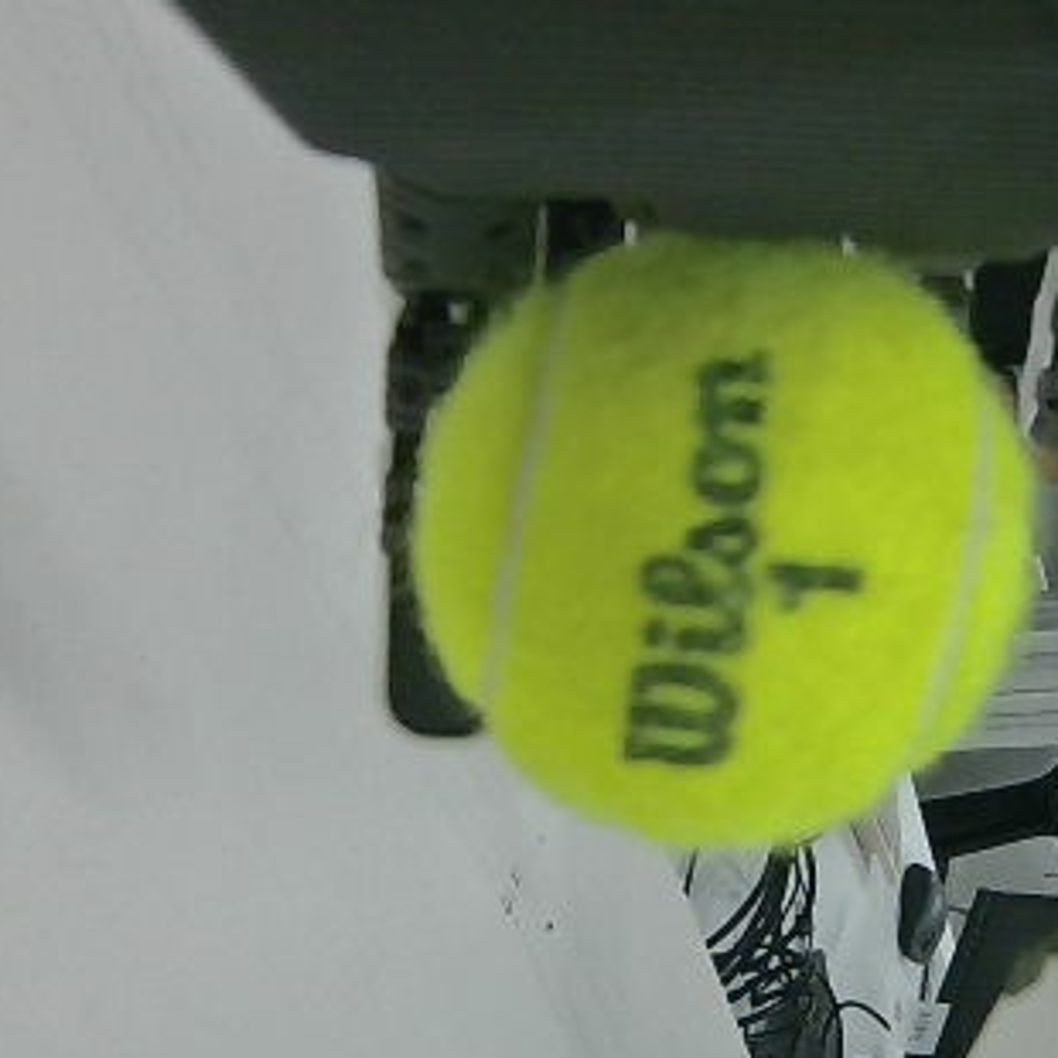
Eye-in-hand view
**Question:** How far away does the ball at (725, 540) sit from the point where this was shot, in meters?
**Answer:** 0.107 m

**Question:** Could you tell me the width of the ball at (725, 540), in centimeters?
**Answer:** 4.8 cm

